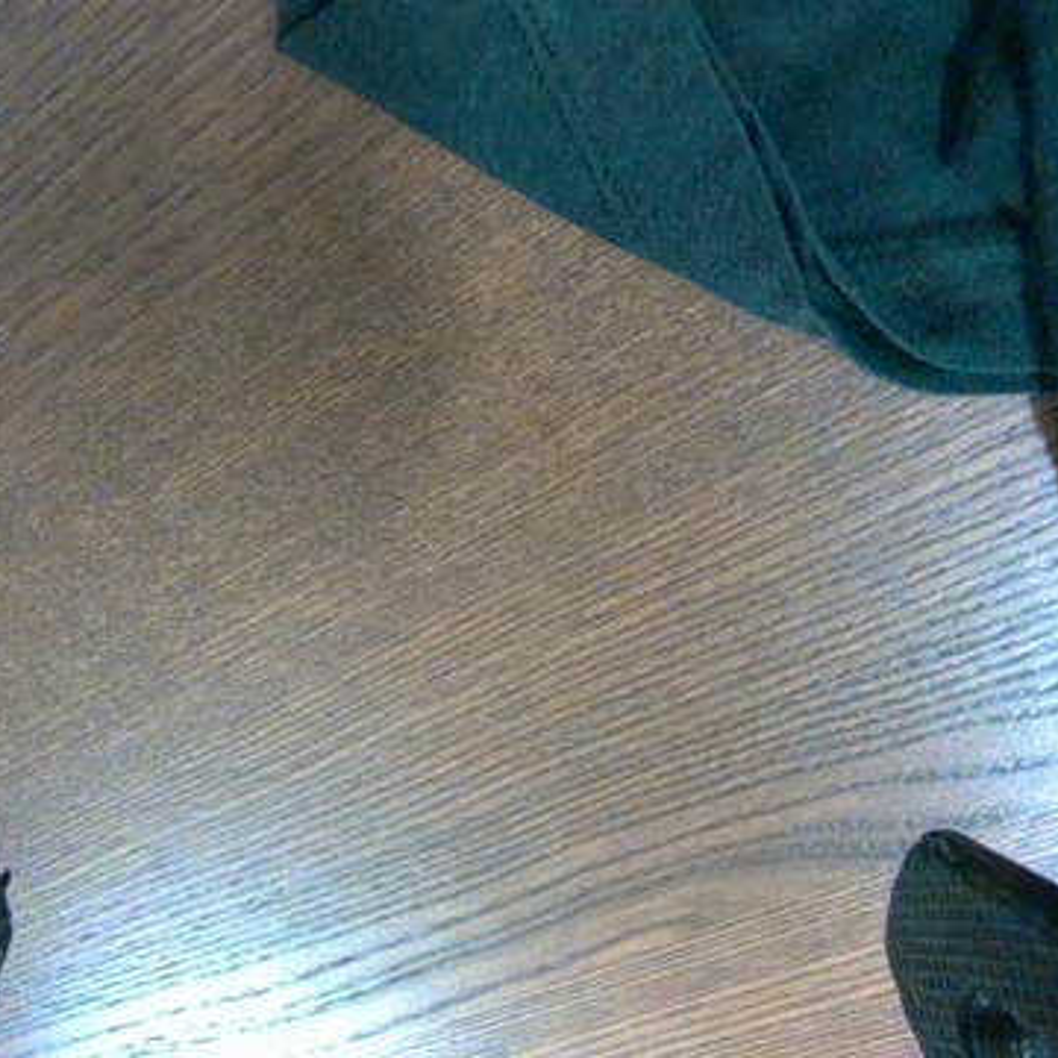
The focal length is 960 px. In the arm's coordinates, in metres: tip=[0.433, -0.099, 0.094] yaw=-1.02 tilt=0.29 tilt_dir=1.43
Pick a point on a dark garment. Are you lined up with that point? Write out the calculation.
Dark garment: pixel (1038, 192)
Going straight down, the gripper lands at: (565, 582)
Offset right in the image ≈ 0.074 m
Offset up in the image ≈ 0.072 m
Image right, in the arm's axes = (cos(yaw), sin(yaw)) = (cos(-1.02), sin(-1.02)) = (0.523, -0.852)
Image up, in the arm's axes = (-sin(yaw), cos(yaw)) = (0.852, 0.523)
Move = offset right · image right + offset up · image up = 0.074 · (0.523, -0.852) + 0.072 · (0.852, 0.523) = (0.100, -0.025) m
New position = tip + move = (0.433, -0.099) + (0.100, -0.025) = (0.533, -0.124) m
Length of the move = √(0.100² + (-0.025)²) = 0.103 m
Lined up (within 0.02 m)? 0.103 ≥ 0.02, so no
